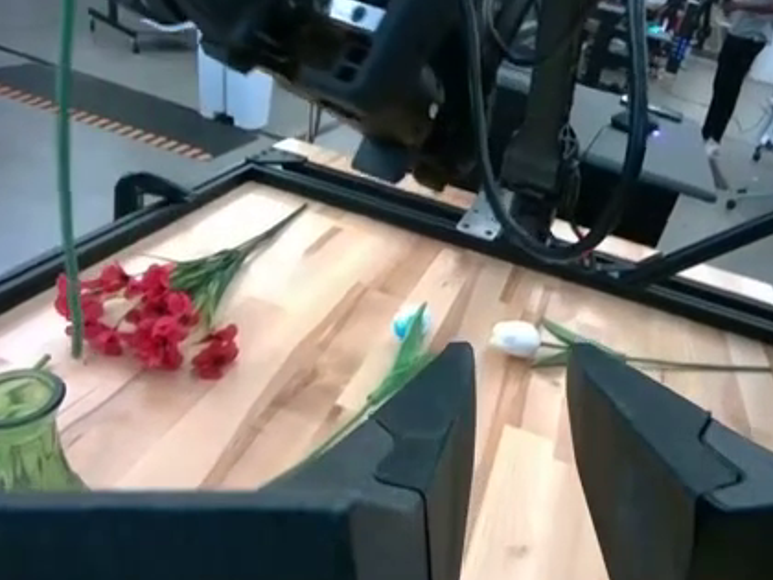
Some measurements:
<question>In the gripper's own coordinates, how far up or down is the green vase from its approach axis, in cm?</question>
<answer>down: 8.4</answer>
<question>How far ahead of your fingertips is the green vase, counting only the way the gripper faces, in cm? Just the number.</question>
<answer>11.2</answer>
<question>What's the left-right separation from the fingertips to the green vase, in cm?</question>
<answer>left: 20.2</answer>
